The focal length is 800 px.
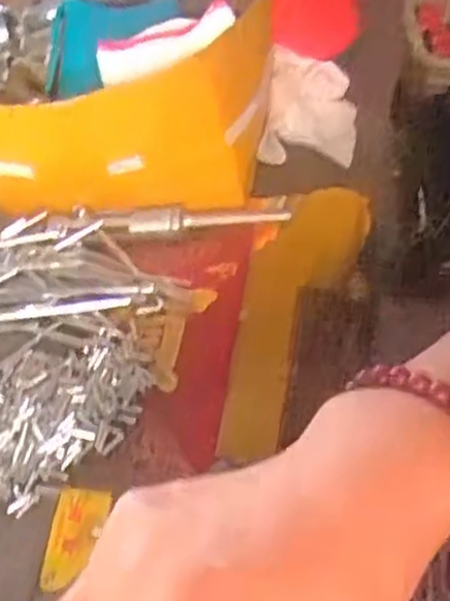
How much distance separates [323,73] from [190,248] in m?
0.142

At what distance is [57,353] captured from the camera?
40.0cm

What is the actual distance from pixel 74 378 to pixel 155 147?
12.5 cm

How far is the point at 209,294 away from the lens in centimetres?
40.7

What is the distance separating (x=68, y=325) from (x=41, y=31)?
0.621 ft

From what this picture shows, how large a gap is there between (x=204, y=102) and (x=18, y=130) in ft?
0.320

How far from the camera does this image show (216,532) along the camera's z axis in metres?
0.235

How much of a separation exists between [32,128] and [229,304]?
0.441ft

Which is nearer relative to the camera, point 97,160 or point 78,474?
point 78,474

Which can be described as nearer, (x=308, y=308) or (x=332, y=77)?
(x=308, y=308)

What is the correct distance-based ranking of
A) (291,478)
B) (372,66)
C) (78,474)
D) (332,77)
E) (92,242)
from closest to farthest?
(291,478)
(78,474)
(92,242)
(332,77)
(372,66)

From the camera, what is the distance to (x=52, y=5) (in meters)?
0.464

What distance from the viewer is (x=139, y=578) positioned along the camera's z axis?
0.740ft

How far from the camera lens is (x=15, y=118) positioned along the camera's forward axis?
1.296ft

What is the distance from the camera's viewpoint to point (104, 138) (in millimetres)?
401

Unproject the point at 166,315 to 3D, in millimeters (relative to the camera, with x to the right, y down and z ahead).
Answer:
(-30, 8, 401)

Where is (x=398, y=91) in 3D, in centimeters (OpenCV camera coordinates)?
(19.0, -23.1, 91.8)

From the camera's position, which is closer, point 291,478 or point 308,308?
point 291,478

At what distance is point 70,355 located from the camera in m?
0.395

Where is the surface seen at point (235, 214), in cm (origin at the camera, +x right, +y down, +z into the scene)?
(0.5, -4.6, 43.0)

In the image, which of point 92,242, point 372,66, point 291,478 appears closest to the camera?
point 291,478

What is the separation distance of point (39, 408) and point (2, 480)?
0.037 m

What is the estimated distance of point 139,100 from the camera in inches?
15.08
